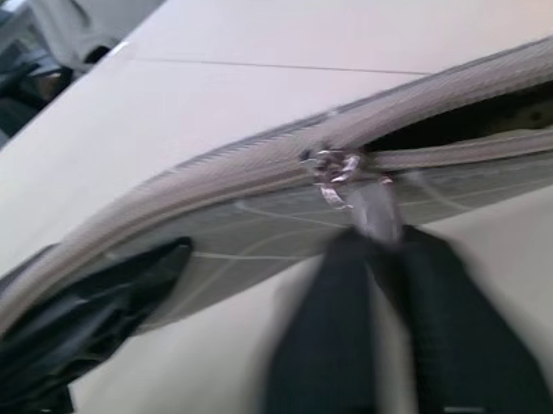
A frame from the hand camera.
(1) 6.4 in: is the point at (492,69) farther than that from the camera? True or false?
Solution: False.
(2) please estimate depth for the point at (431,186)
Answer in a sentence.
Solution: Its depth is about 3.6 in.
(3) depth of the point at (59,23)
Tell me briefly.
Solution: About 51.4 in.
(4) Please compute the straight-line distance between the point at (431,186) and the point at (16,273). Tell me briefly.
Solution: Around 4.2 in.
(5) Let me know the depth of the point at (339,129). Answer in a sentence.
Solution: I'd estimate 3.5 in.
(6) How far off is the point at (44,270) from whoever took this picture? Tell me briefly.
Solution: 5.1 in from the camera.
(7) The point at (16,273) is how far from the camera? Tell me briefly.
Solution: Estimated at 5.6 in.
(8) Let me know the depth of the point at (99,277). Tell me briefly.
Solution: About 5.2 in.
